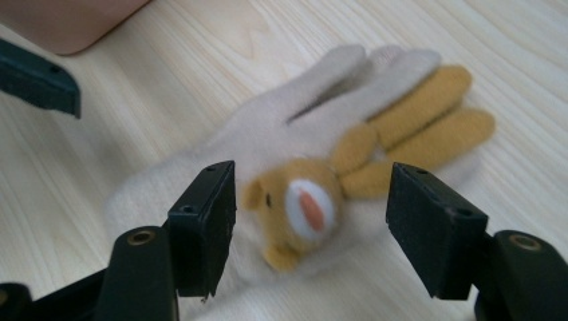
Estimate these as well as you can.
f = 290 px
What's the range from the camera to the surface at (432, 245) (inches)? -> 3
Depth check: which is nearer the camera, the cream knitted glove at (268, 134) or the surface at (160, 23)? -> cream knitted glove at (268, 134)
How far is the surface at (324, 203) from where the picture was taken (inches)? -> 5
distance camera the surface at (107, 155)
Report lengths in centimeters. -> 19
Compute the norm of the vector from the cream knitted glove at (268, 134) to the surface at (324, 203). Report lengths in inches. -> 2
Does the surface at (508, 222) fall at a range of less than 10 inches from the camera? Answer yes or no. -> yes
